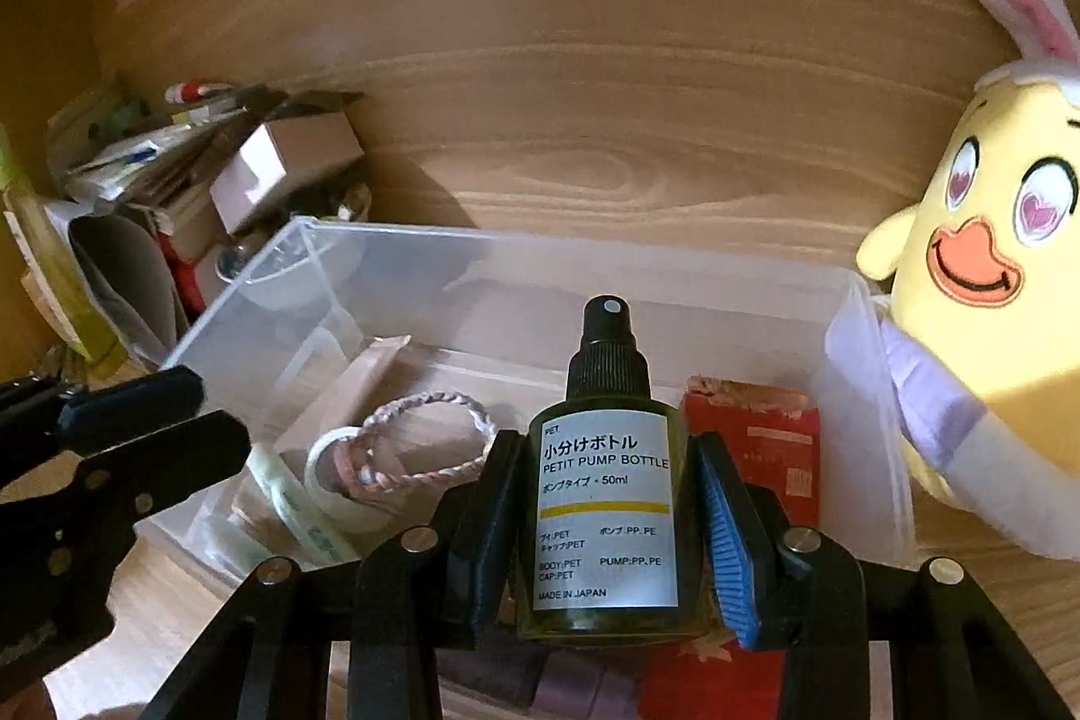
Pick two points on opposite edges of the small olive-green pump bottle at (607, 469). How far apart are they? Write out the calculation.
Actual span ≈ 3.3 cm
Edges: (528, 476), (687, 464)
Apparent span = √((687 − 528)² + (476 − 464)²) = 159 px
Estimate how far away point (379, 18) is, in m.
0.21
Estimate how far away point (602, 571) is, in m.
0.08
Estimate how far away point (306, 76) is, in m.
0.24
